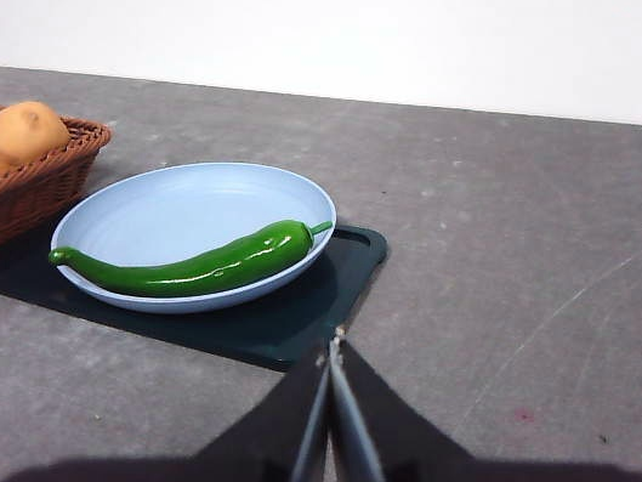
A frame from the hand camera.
In camera coordinates, the spot at pixel (596, 236) has a depth of forty-four centimetres.
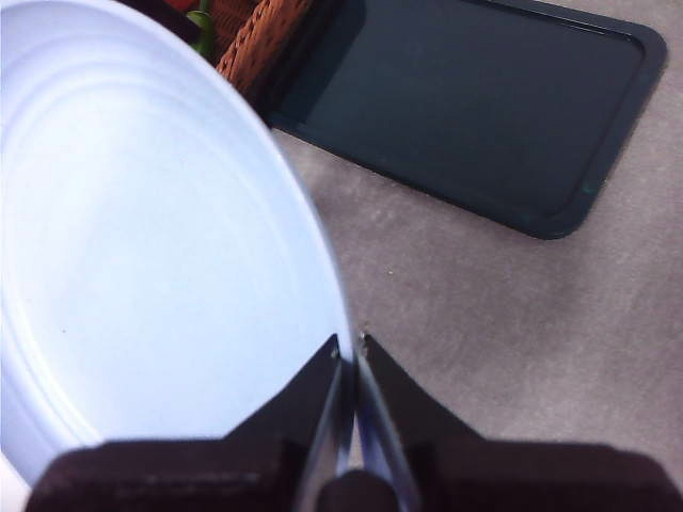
In camera coordinates, the spot at pixel (369, 315) has a depth of thirty-three centimetres.
